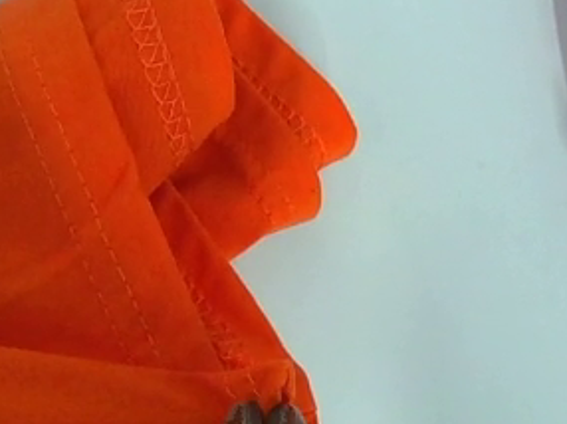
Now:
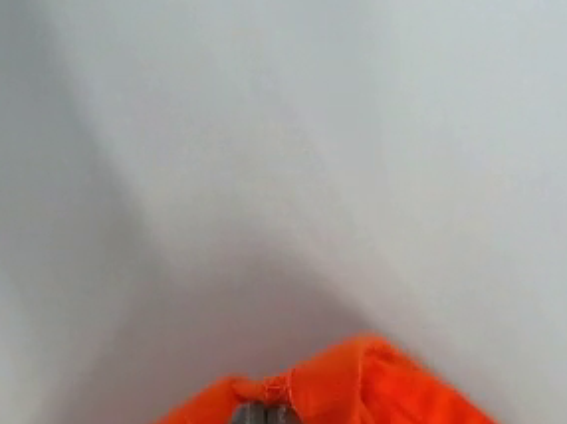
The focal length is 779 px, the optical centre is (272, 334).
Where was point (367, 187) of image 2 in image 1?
out of view
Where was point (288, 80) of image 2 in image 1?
out of view
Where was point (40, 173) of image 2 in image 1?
out of view
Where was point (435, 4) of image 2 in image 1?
out of view
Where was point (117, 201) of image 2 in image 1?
out of view
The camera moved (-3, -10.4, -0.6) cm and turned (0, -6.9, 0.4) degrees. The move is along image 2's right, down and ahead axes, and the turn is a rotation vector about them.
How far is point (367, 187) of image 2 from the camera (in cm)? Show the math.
Match in image 1: out of view, so can't triangulate
Depth by eye ≈ 18.7 cm
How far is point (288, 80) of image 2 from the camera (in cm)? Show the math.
Match in image 1: out of view, so can't triangulate
Depth by eye ≈ 17.6 cm
